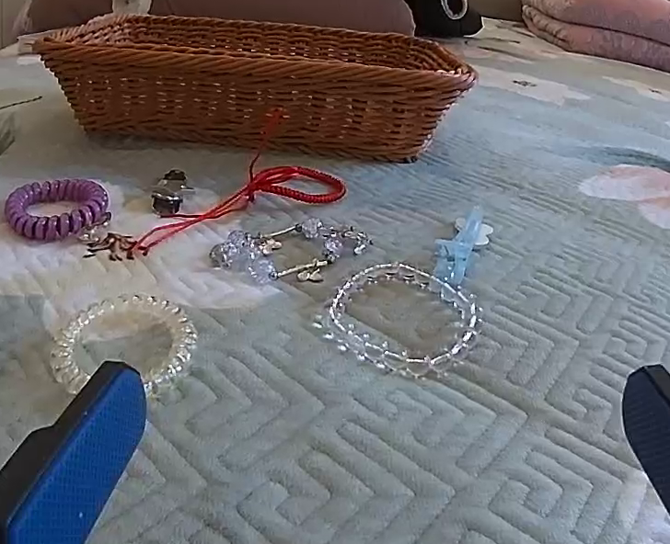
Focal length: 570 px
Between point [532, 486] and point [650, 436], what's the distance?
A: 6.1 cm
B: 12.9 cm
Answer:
A
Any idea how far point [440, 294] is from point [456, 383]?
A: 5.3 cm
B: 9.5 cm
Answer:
A
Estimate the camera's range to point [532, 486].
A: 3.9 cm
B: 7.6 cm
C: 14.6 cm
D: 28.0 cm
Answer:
C
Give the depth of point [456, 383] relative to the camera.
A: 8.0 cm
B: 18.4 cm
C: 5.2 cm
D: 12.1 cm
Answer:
B
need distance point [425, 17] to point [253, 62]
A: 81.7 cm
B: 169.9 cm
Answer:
A
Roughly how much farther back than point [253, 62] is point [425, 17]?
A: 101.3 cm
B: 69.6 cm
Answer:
B
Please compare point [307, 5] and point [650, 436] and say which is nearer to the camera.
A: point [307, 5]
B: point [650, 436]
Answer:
B
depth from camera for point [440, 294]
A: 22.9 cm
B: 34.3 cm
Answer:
A
